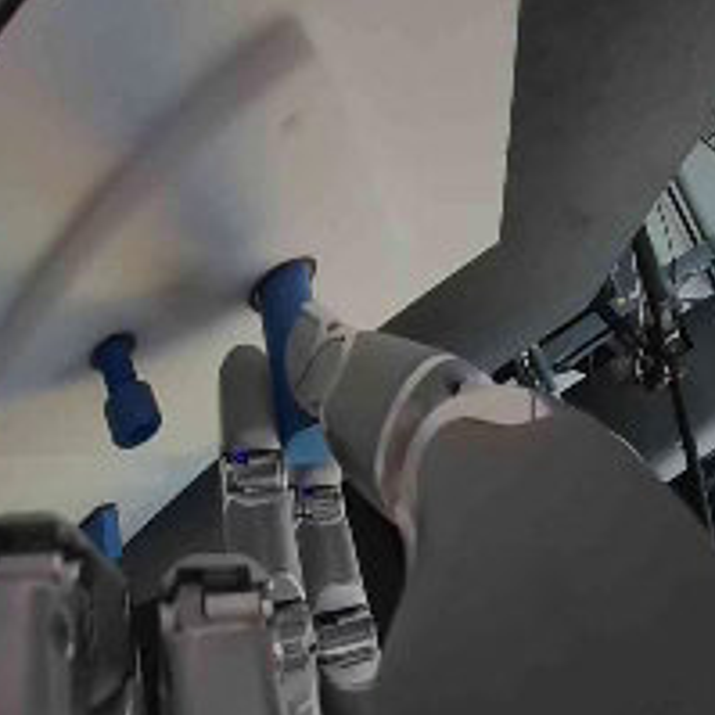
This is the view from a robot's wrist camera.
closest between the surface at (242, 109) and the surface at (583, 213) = surface at (242, 109)
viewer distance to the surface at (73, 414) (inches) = 5
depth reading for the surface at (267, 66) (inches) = 3
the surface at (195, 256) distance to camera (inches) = 4
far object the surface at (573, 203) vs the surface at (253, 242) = surface at (573, 203)
